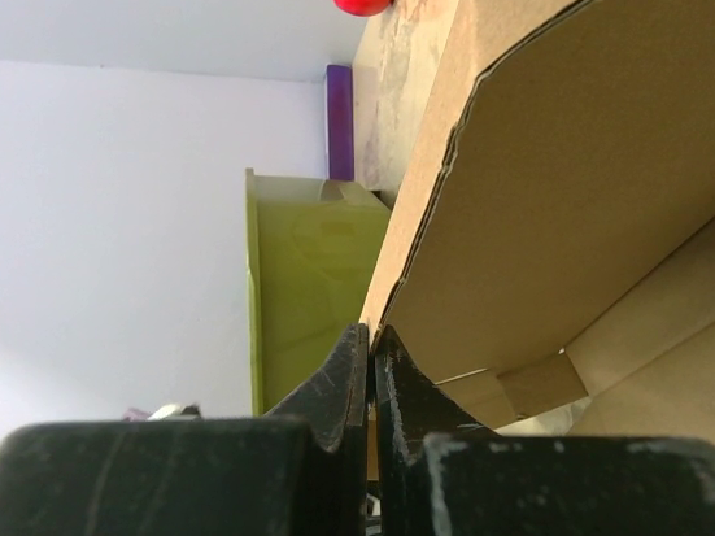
Which is further off, the surface at (x=341, y=326) or the surface at (x=267, y=134)? Tell me briefly.
Answer: Probably the surface at (x=267, y=134).
Which is further off, the surface at (x=38, y=192) or the surface at (x=671, y=331)? Tell me briefly.
Answer: Probably the surface at (x=38, y=192).
Which is further off, the surface at (x=370, y=326) or the surface at (x=100, y=153)? Tell me briefly.
Answer: Probably the surface at (x=100, y=153).
